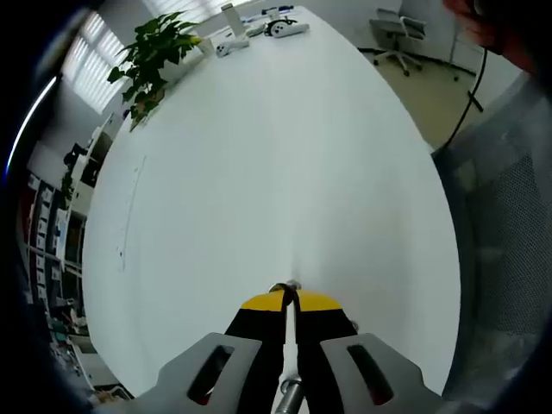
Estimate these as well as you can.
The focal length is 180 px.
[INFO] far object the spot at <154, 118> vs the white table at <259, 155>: The spot at <154, 118>
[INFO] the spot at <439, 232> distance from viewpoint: 15.4 centimetres
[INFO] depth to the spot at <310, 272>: 18.0 centimetres
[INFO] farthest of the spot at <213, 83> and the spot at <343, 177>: The spot at <213, 83>
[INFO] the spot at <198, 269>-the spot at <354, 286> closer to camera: The spot at <354, 286>
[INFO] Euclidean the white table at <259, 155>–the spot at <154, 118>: 50.7 centimetres
